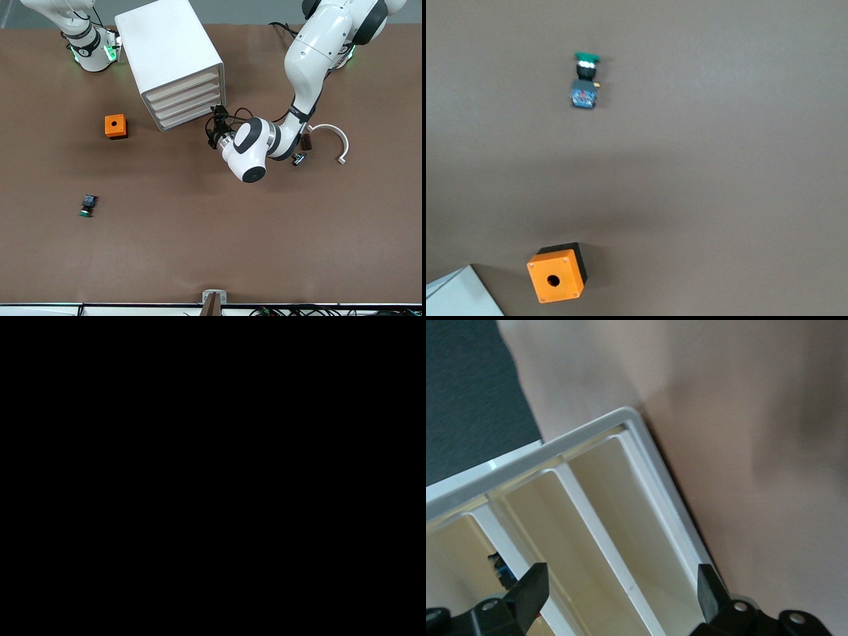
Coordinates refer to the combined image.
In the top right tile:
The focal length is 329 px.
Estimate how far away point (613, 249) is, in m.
0.598
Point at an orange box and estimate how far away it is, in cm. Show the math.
Location: (559, 272)
Opposite edges: (550, 246), (565, 300)
Apparent size = sqrt((565 - 550)**2 + (300 - 246)**2) = 56 px
Actual size ~ 9.7 cm
Distance from the camera = focal length * actual size / apparent size = 329 * 9.7 / 56 = 57.0 cm
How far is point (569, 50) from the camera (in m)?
0.504
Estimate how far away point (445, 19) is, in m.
0.495
